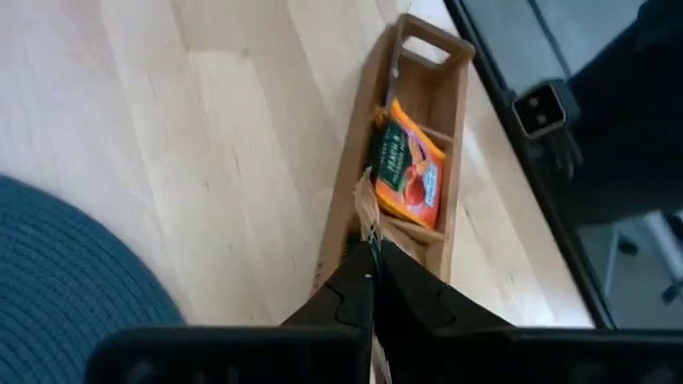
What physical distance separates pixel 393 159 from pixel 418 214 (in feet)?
0.14

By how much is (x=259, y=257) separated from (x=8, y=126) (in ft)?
0.56

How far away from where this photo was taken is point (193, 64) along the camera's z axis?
25.9 cm

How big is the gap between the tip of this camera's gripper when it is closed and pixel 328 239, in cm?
13.5

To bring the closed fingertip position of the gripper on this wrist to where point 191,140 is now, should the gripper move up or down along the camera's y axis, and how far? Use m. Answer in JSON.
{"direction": "up", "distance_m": 0.058}

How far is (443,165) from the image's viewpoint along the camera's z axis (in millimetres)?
262

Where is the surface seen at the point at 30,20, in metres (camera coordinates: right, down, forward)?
(-0.210, -0.117, 0.229)

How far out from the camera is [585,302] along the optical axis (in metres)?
0.33

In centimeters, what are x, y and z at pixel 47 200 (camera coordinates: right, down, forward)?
(-17.6, 0.2, 20.2)

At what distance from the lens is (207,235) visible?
9.02 inches

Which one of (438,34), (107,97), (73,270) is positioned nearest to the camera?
(73,270)

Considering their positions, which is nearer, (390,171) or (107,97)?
(390,171)

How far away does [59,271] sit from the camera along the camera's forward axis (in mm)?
194

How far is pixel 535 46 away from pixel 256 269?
0.43 metres

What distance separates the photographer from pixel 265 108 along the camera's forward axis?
269 millimetres

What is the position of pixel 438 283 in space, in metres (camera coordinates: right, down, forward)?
(0.020, 0.019, 0.075)

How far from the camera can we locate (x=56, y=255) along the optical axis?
19.6 centimetres

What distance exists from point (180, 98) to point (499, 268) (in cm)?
29.5

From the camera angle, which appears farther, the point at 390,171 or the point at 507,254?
the point at 507,254

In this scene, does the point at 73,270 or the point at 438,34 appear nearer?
the point at 73,270

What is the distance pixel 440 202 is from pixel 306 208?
0.322 ft

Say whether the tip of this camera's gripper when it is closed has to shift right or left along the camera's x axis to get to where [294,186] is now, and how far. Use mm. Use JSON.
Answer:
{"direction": "left", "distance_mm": 48}

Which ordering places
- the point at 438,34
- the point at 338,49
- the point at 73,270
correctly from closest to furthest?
1. the point at 73,270
2. the point at 438,34
3. the point at 338,49

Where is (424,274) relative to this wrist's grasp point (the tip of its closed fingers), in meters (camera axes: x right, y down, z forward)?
(0.008, -0.001, -0.030)

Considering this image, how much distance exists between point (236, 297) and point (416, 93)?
0.23 m

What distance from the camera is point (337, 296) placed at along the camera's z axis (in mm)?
68

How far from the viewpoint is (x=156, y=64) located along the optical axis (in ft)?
0.82
